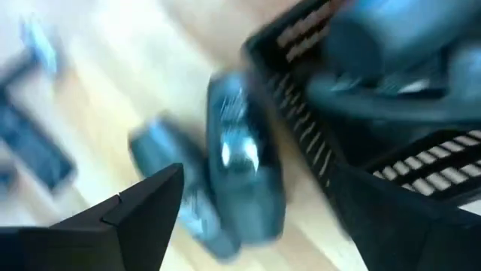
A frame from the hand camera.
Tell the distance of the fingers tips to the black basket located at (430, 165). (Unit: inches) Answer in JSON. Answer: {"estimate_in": 4.3}
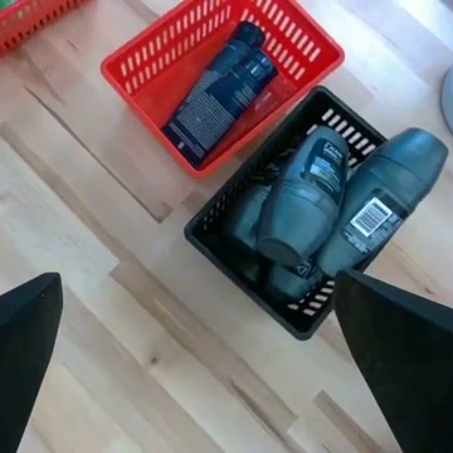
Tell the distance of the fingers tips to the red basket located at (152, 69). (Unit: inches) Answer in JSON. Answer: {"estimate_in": 10.7}
